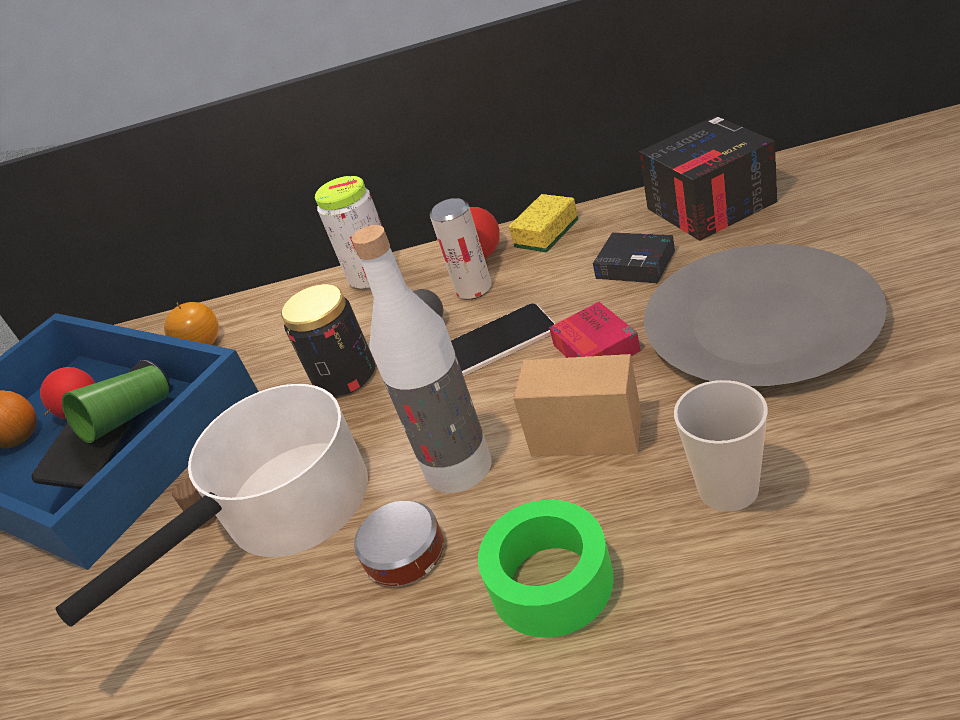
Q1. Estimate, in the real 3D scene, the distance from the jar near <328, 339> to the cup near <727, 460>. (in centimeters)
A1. 50.0 cm.

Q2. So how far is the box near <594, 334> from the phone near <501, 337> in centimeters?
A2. 13.3 cm.

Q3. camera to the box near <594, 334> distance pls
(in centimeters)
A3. 99.5 cm.

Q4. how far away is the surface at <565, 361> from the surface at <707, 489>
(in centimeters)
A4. 19.7 cm.

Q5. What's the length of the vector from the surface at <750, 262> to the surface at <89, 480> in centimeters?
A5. 83.8 cm.

